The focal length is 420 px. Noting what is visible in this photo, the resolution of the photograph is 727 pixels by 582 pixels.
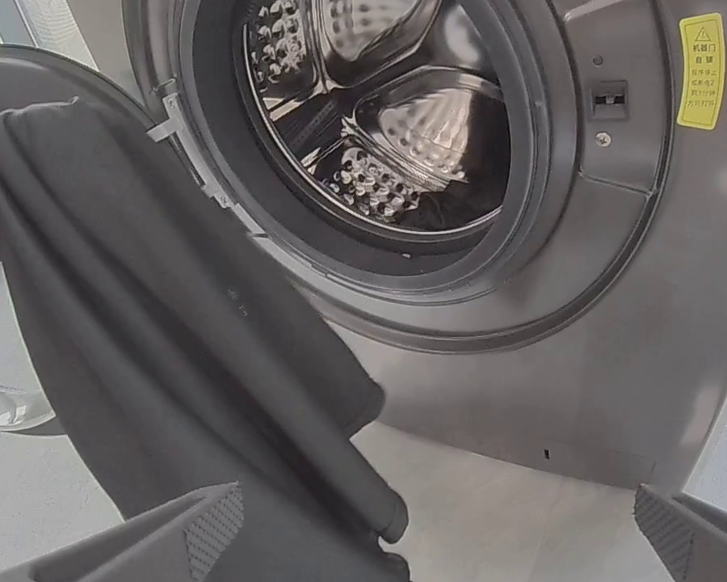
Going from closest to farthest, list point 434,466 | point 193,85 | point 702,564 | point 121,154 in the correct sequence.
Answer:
point 702,564 → point 121,154 → point 193,85 → point 434,466

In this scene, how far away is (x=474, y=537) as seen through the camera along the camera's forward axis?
1.526ft

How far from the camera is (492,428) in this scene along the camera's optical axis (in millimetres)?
463

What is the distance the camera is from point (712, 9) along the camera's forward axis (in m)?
0.116

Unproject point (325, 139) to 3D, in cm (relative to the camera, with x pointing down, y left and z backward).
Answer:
(-22.6, 6.1, -61.0)

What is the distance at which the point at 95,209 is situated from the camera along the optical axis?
209 millimetres

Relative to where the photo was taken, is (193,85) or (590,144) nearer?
(590,144)

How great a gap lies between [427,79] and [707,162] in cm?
43.7

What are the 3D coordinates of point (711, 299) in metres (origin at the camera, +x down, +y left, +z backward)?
(0.007, -0.214, -0.206)

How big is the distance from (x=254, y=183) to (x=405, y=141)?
1.000 feet

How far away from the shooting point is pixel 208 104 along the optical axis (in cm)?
36.0

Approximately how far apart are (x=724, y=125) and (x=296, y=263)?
0.399m

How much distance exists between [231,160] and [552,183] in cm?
30.2

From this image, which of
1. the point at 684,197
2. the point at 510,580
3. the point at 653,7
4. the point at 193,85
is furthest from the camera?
the point at 510,580

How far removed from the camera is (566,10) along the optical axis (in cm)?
16.2

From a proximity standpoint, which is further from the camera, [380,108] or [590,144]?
[380,108]

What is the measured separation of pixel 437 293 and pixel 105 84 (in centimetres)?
36.8

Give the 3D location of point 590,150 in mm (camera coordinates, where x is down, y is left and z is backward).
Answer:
(-78, -123, -203)

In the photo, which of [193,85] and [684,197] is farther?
[193,85]

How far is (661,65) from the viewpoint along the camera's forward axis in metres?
0.147

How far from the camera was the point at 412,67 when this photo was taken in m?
0.523

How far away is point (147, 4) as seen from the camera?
0.302m

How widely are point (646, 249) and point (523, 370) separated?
174 millimetres
